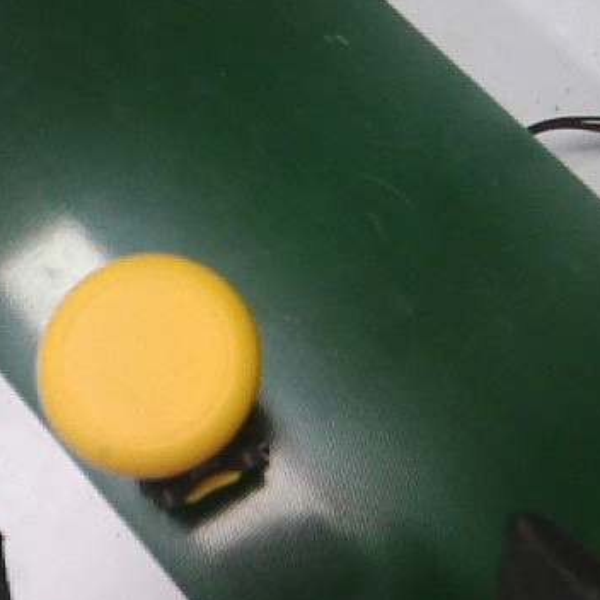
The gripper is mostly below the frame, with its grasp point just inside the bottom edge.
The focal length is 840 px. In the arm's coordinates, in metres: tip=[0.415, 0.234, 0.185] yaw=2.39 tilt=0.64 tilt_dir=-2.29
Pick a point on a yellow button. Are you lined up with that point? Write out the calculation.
Yellow button: at (147, 369)
Going straight down, the gripper lands at: (278, 594)
Gap right in the picture ≈ -0.021 m
Gap up in the picture ≈ 0.038 m
Picture right, in the arm's axes = (cos(yaw), sin(yaw)) = (cos(2.39), sin(2.39)) = (-0.731, 0.683)
Picture up, in the arm's axes = (-sin(yaw), cos(yaw)) = (-0.683, -0.731)
Move = gap right * picture right + gap up * picture up = -0.021 * (-0.731, 0.683) + 0.038 * (-0.683, -0.731) = (-0.011, -0.042) m
Target = tip + move = (0.415, 0.234) + (-0.011, -0.042) = (0.404, 0.192) m
Length of the move = sqrt((-0.011)^2 + (-0.042)^2) = 0.043 m
Lined up (within 0.02 m)? 0.043 >= 0.02, so no
